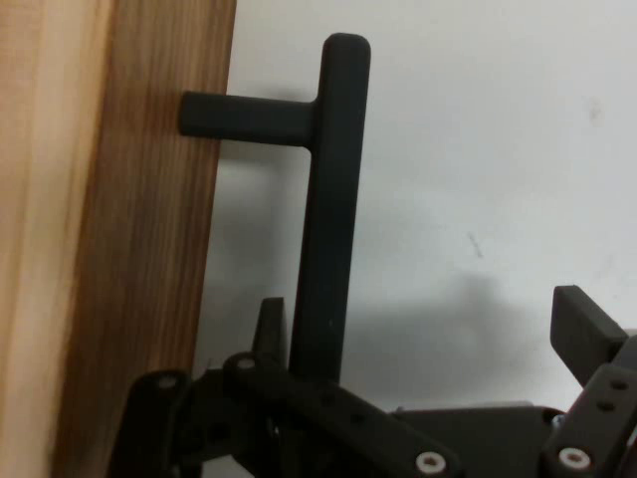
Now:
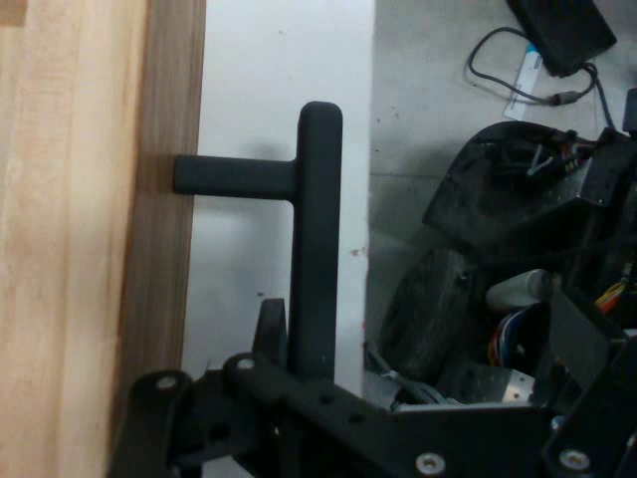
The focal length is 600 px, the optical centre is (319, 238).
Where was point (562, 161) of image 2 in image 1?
out of view
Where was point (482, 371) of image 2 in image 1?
out of view
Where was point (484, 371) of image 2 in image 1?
out of view
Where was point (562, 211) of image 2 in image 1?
out of view
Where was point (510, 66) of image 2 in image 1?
out of view
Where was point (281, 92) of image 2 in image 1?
out of view
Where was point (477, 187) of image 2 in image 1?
out of view
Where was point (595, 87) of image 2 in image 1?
out of view
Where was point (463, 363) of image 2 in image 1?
out of view
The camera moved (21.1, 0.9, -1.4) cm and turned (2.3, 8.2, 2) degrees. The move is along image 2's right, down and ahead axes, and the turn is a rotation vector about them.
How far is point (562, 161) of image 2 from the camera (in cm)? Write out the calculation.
Match in image 1: out of view, so can't triangulate
Depth: about 64.0 cm
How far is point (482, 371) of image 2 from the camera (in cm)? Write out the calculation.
Match in image 1: out of view, so can't triangulate
Depth: about 60.5 cm
